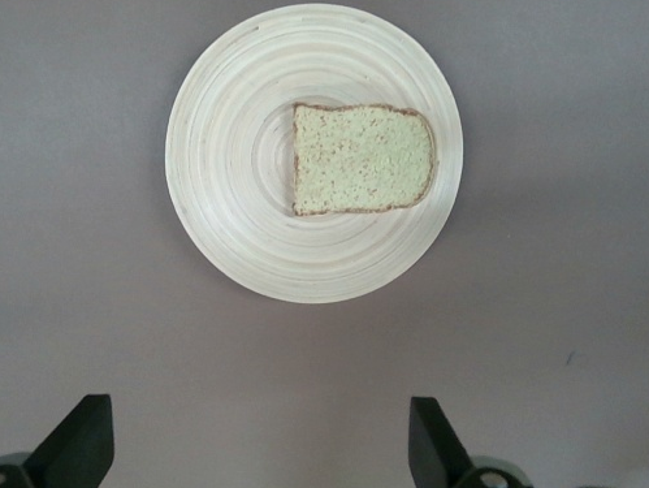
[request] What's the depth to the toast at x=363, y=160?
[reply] 20.5 inches.
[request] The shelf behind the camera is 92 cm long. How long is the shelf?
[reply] 92 cm
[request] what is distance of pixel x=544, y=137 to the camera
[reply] 22.2 inches.
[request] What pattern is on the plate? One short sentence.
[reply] It has concentric rings.
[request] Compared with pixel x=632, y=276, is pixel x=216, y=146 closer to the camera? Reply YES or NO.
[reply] YES.
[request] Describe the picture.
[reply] A slice of bread sits on a round, pale plate on a plain grey surface, with two dark gripper fingers at the bottom edge.
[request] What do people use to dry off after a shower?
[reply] A towel
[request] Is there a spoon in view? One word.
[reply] No
